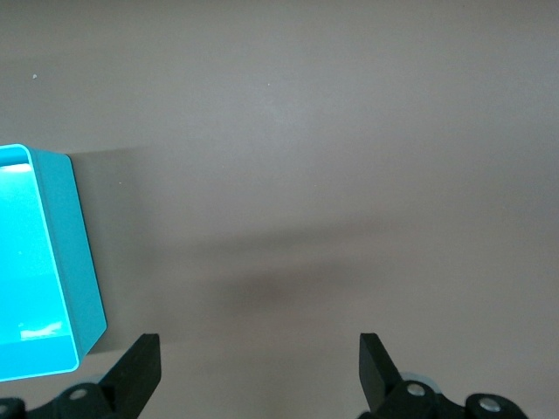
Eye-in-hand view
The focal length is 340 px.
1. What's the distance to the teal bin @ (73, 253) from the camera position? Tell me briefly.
The teal bin @ (73, 253) appears at a camera distance of 50.5 cm.
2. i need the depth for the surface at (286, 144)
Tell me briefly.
The surface at (286, 144) is at a depth of 53.5 cm.
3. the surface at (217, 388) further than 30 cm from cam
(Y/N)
Y
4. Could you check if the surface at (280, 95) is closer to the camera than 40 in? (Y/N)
Y
